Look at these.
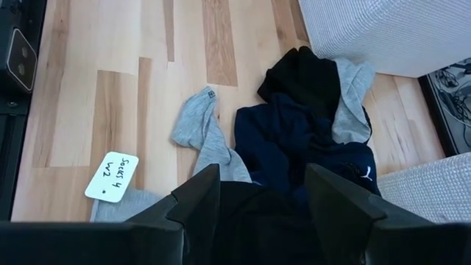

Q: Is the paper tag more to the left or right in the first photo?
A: left
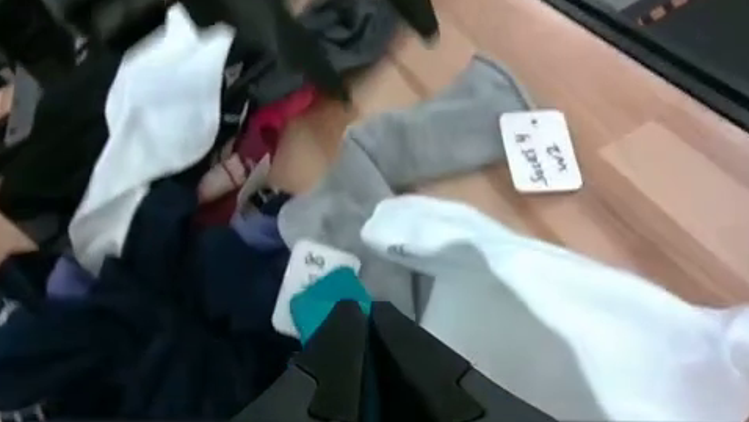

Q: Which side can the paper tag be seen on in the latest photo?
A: right
